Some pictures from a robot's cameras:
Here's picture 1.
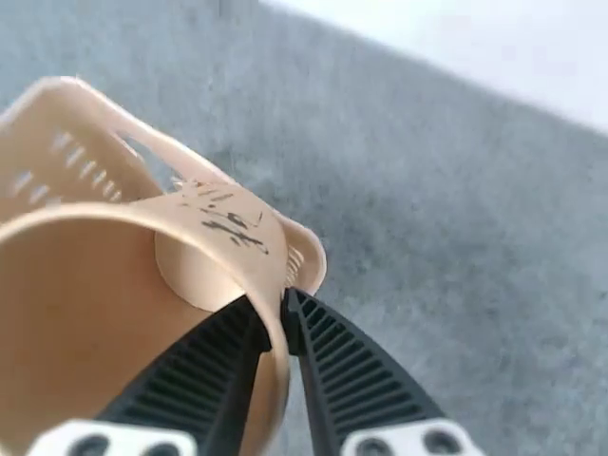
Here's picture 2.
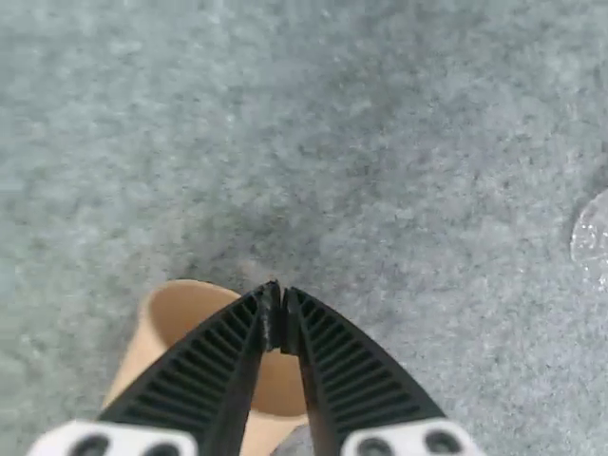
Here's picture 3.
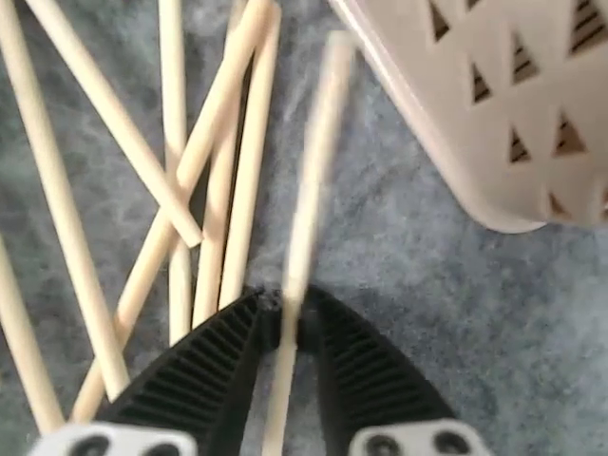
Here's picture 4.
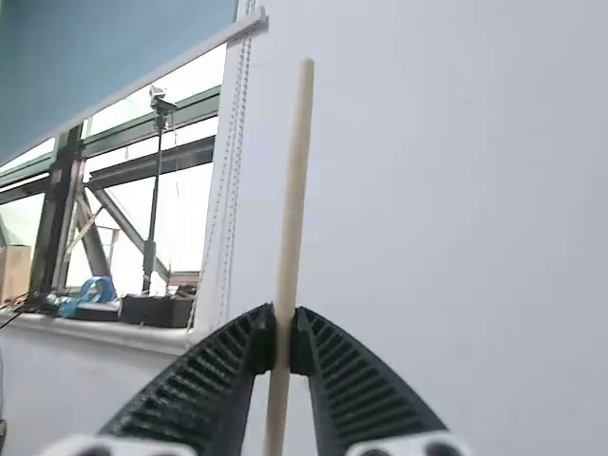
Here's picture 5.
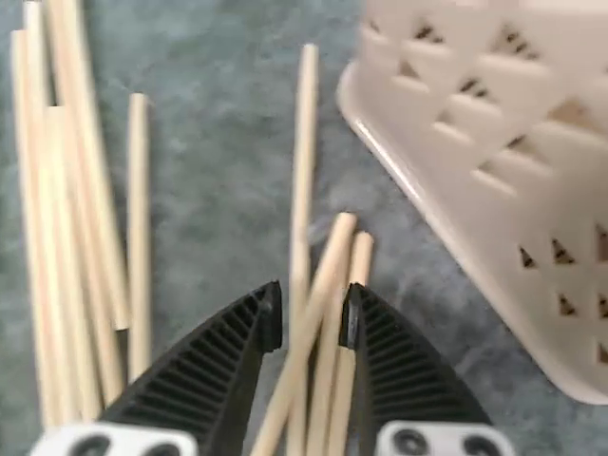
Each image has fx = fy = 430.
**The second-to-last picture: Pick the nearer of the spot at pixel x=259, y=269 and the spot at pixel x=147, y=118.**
spot at pixel x=259, y=269

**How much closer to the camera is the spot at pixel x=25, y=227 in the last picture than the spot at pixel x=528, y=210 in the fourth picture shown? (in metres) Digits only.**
0.334

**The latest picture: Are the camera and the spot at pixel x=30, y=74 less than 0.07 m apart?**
No

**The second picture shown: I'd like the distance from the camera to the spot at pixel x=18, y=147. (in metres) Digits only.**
0.181

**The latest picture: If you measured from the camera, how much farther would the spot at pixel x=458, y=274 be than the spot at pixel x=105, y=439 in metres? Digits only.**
0.075

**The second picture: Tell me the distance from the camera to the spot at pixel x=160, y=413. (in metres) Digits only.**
0.081

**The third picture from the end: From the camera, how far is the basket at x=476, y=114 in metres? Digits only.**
0.097

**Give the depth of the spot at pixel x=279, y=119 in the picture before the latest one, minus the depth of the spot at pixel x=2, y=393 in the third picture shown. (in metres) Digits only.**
0.601

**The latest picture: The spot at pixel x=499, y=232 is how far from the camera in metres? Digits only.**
0.118

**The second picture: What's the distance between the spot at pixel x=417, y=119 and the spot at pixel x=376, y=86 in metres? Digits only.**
0.024

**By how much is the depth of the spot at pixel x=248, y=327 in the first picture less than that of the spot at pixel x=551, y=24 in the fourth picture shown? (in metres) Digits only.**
0.397

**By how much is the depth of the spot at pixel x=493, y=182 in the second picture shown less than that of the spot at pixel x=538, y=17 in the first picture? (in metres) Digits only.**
0.163

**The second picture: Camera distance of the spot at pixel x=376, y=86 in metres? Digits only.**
0.192

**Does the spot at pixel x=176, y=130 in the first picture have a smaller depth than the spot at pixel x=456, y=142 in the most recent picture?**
No

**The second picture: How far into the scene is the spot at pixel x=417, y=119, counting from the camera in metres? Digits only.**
0.195

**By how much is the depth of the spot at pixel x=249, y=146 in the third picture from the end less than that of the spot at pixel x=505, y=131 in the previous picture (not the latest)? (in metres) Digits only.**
0.397

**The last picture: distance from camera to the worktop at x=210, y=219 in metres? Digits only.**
0.150

